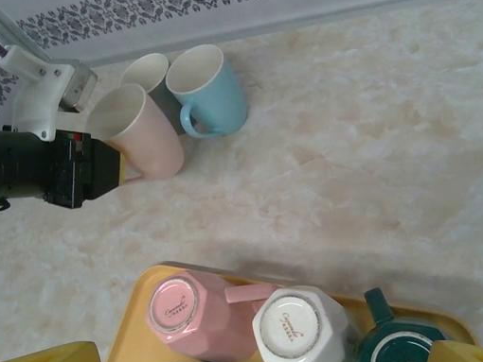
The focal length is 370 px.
Q1. To line up sideways with the blue mug at (209,88), should the gripper move to the left or to the right?
A1. left

Q2. If I jog the gripper right, will it be heading toward the pink mug at (143,134)?
A2. nope

Q3. Gripper should approach the blue mug at (209,88). Up or down in the image?
A3. up

